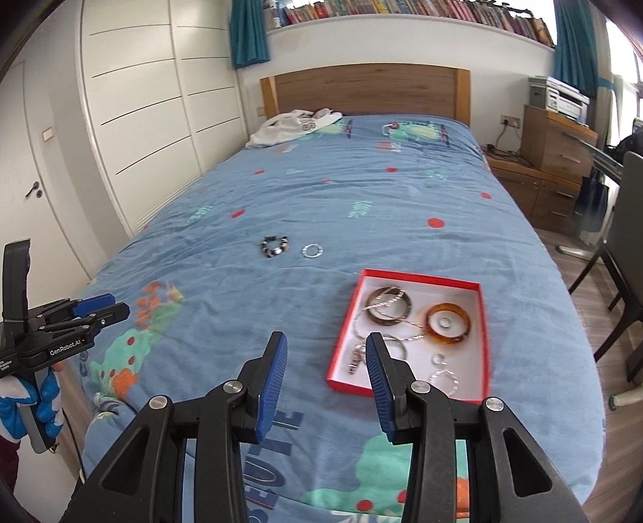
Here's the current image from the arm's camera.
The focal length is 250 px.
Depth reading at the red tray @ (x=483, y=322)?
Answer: Around 307 mm
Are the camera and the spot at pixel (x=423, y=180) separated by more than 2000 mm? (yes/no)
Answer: No
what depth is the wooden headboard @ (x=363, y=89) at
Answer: Around 1494 mm
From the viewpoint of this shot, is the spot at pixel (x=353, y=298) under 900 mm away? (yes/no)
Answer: Yes
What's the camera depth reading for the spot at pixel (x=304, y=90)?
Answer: Around 1620 mm
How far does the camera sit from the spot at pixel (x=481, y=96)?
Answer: Around 1261 mm
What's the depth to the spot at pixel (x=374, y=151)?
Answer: Around 1088 mm
